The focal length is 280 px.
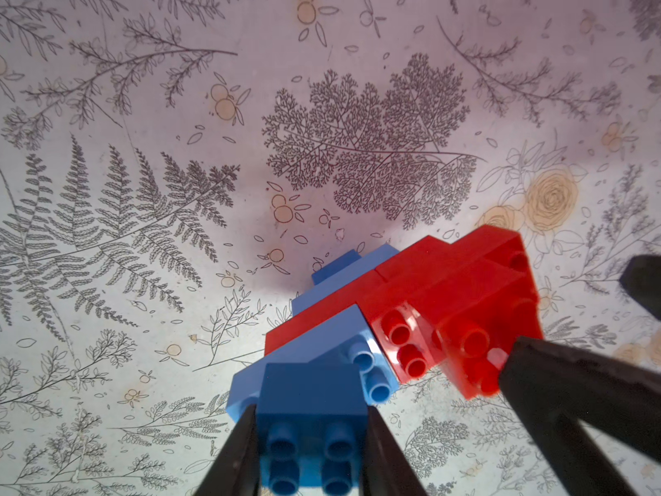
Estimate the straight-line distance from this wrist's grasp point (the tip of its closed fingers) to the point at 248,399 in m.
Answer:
0.024

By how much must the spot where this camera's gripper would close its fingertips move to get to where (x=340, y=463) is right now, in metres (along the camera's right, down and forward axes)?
(0.008, 0.004, -0.016)

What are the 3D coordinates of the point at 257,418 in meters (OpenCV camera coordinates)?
(-0.020, 0.044, 0.073)

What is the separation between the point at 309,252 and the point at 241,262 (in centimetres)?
4.0

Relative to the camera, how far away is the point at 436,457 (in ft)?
0.733

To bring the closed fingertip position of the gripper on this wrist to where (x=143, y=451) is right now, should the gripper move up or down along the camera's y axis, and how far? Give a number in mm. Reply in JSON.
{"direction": "down", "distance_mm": 76}

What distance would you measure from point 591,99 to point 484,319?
0.163 meters

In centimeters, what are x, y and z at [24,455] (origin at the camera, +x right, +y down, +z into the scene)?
(-19.7, 12.5, 16.2)

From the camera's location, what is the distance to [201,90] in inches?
5.23

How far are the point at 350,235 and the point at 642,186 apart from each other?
19.2 centimetres

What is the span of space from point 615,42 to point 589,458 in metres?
0.204

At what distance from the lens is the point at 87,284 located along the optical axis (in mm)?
144

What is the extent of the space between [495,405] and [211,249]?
23.7 cm

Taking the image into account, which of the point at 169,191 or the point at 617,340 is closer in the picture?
the point at 169,191

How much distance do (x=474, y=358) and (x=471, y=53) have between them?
14.4cm

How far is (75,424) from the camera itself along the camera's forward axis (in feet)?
0.534

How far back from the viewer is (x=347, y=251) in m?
0.167

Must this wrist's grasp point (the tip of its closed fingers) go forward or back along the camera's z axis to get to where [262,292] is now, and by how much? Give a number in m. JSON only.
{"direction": "forward", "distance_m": 0.071}

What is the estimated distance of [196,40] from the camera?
0.420ft

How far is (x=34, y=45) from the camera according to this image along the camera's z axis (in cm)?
11.7

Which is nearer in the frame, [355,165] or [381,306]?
[381,306]

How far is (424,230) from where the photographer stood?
0.171 m

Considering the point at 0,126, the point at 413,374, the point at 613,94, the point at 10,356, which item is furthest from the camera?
the point at 613,94

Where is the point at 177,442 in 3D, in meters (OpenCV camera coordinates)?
(-0.104, 0.124, 0.179)

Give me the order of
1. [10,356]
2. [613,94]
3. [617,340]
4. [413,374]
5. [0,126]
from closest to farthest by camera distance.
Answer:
[413,374] → [0,126] → [10,356] → [613,94] → [617,340]

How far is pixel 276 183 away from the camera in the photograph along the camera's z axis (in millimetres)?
150
